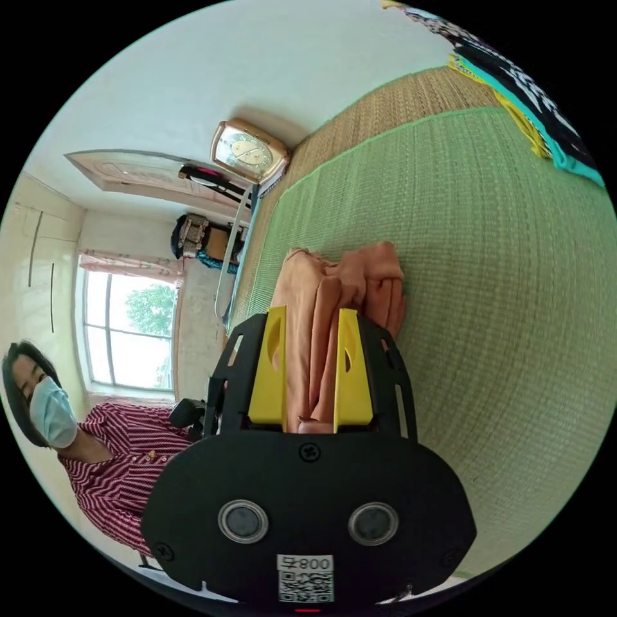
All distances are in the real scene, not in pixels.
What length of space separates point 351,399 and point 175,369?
11.750 feet

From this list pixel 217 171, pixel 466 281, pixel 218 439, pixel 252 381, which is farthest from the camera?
pixel 217 171

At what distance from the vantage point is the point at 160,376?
259.2 centimetres

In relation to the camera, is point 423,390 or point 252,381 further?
point 423,390

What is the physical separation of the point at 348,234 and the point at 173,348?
3361mm

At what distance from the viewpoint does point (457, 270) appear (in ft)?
0.501

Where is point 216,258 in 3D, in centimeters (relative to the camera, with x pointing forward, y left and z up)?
(203.6, 117.1, 71.6)

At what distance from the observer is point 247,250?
0.848 metres

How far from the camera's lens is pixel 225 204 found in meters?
1.536

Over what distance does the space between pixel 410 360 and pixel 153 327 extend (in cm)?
353.5

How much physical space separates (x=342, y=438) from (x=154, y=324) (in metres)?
3.512

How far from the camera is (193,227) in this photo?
5.362ft

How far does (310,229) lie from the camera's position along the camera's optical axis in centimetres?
40.2

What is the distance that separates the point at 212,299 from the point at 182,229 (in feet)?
4.395

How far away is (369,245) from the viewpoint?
25.8 centimetres

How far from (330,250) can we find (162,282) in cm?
302.7

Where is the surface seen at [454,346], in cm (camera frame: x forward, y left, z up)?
(14.8, -15.2, -3.3)

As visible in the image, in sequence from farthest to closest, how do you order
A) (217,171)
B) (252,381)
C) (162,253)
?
(162,253)
(217,171)
(252,381)

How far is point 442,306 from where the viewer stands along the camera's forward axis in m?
0.164

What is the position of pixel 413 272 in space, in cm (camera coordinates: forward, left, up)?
(19.7, -13.1, 5.3)

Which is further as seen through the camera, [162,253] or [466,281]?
[162,253]

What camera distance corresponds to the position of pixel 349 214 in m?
0.299
